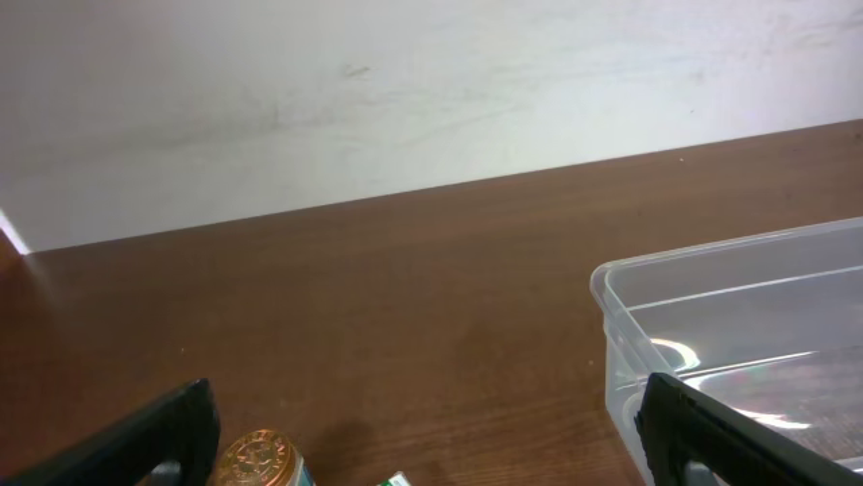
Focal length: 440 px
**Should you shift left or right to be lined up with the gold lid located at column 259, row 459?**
left

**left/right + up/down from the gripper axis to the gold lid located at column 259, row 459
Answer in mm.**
89 mm left / 127 mm down

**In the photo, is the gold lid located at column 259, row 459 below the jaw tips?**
yes

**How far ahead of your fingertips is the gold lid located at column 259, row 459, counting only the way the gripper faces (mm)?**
roughly 82 mm

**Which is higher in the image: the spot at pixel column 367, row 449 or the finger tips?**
the finger tips

